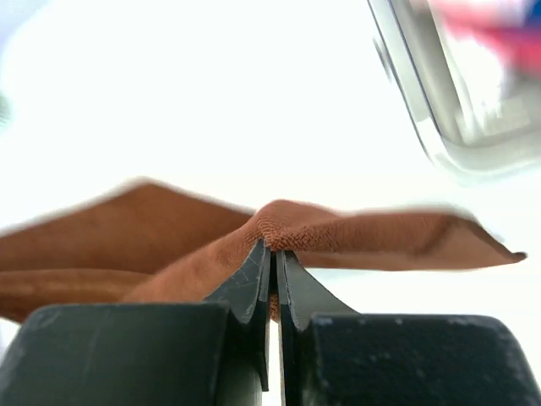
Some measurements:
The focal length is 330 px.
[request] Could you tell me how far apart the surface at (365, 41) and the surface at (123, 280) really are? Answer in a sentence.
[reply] The distance separating the surface at (365, 41) and the surface at (123, 280) is roughly 0.374 m.
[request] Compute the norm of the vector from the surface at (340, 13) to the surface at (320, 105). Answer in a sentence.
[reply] The segment joining the surface at (340, 13) and the surface at (320, 105) has a length of 0.102 m.
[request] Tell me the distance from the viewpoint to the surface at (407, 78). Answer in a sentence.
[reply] The surface at (407, 78) sits 0.258 m from the camera.
